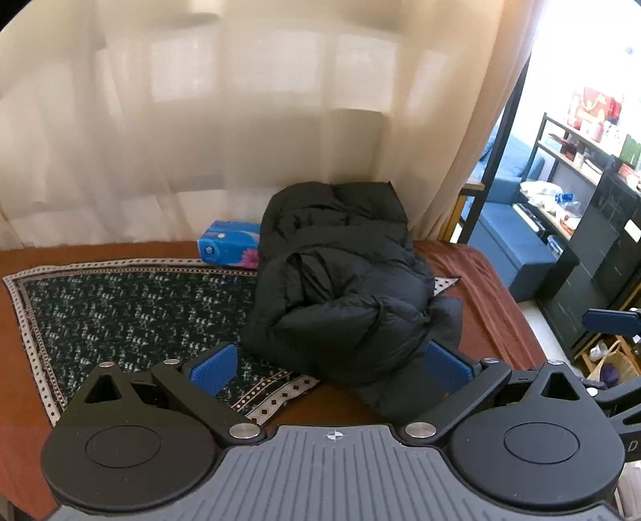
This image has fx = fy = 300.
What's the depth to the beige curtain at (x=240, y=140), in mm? 503 millimeters or so.
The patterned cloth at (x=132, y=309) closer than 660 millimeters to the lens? Yes.
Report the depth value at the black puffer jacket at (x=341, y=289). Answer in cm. I'd say 39.0 centimeters.
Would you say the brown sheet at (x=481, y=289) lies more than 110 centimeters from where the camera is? No.
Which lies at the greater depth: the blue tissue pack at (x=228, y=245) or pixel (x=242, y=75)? The blue tissue pack at (x=228, y=245) is the more distant one.
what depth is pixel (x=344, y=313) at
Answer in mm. Its depth is about 345 millimeters.
